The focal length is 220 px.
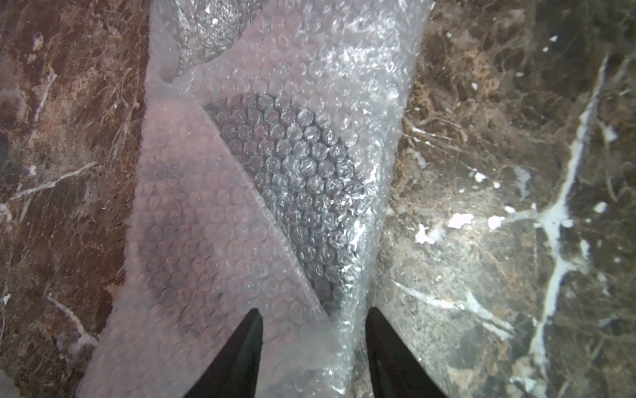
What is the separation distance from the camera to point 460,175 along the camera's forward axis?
5.65 inches

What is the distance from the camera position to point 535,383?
0.423ft

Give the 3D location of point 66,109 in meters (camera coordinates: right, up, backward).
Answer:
(-0.214, 0.067, -0.194)

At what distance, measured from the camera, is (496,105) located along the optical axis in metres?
0.144

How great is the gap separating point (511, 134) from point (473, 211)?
5.2cm

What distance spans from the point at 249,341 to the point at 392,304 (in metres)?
0.099

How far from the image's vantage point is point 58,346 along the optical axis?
17.5cm

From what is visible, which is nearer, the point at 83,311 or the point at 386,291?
the point at 386,291

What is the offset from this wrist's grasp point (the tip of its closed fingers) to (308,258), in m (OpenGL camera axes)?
(-0.003, 0.016, -0.031)

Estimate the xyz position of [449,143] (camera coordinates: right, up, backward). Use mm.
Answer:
(89, 30, -146)

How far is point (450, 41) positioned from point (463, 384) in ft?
0.669

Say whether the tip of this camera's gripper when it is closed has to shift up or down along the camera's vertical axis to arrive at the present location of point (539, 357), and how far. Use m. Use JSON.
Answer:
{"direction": "down", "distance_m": 0.039}

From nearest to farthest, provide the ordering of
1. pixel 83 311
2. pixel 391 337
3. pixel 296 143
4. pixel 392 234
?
pixel 391 337 → pixel 296 143 → pixel 392 234 → pixel 83 311

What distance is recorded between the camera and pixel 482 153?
0.468 feet

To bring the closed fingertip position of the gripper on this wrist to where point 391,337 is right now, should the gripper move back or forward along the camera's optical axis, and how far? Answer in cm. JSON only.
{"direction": "back", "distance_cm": 2.0}

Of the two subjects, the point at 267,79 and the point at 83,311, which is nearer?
the point at 267,79

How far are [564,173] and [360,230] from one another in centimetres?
13.0

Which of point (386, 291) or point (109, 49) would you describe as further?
point (109, 49)

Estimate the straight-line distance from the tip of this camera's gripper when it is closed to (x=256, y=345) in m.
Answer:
0.024

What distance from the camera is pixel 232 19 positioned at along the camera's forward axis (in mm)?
139

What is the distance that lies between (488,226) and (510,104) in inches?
2.91

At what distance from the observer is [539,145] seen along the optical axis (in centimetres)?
13.9

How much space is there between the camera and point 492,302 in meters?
0.135

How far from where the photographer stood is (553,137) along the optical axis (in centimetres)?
13.8

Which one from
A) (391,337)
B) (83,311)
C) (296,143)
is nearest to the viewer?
(391,337)

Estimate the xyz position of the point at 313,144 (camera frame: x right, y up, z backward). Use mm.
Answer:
(0, 25, -126)

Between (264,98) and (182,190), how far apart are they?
74 millimetres
